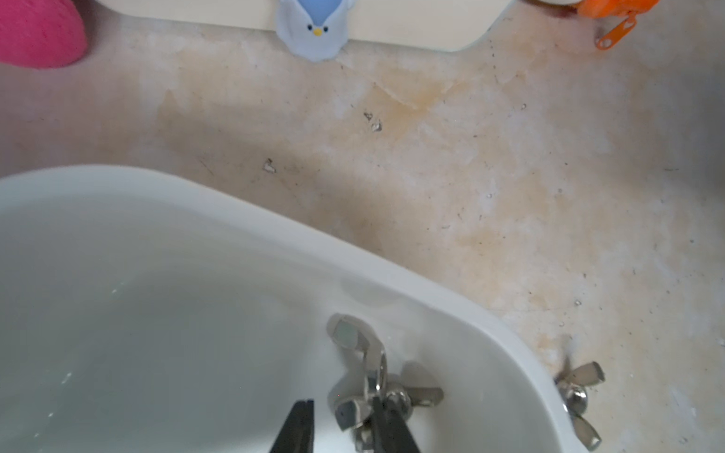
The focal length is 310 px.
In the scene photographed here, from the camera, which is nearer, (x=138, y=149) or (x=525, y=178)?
(x=138, y=149)

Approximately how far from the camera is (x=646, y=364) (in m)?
0.168

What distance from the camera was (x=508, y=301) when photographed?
0.154 meters

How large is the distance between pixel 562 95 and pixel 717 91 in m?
0.125

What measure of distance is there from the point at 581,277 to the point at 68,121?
0.242 metres

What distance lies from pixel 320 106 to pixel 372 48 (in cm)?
4.0

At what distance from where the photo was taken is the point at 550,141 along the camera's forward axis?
0.175 meters

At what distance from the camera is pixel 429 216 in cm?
15.1

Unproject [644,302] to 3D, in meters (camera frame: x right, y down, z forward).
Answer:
(0.152, 0.039, 0.174)

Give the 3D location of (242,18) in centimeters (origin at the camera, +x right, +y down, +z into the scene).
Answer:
(-5.1, -8.2, 13.4)

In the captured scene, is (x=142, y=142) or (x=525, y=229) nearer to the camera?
(x=142, y=142)

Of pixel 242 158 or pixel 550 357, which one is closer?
pixel 242 158

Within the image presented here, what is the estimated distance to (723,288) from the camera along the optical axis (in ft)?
0.621

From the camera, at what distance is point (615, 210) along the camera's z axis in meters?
0.179

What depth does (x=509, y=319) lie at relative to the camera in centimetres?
15.3

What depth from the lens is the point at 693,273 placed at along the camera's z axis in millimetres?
185

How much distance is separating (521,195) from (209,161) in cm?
15.0
